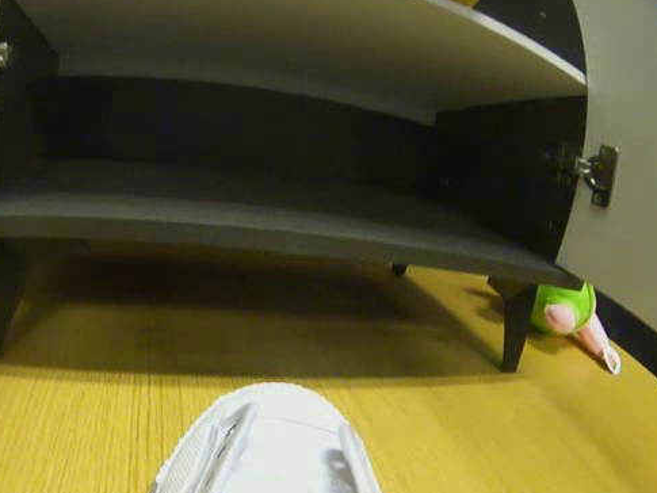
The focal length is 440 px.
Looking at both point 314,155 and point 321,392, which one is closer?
point 321,392

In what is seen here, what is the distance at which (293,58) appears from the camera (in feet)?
1.332

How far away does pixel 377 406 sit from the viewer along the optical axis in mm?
284

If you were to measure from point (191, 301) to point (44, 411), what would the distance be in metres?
0.190

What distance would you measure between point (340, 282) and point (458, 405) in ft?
0.770

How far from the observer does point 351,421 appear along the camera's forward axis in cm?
26.1

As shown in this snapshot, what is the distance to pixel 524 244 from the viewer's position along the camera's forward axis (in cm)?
39.2

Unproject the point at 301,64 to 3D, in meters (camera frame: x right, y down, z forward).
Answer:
(-0.011, -0.216, 0.421)

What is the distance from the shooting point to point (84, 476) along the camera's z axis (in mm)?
159

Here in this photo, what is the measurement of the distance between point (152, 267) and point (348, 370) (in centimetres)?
24.2

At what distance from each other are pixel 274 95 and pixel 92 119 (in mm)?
198

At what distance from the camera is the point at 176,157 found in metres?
0.442

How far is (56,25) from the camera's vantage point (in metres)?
0.272

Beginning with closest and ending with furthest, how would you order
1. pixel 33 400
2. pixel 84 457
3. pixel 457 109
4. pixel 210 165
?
pixel 84 457
pixel 33 400
pixel 210 165
pixel 457 109

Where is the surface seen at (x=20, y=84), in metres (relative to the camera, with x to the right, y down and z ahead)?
(-0.199, -0.146, 0.234)

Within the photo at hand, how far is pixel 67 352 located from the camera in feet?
0.822

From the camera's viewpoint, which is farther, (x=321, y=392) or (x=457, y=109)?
(x=457, y=109)
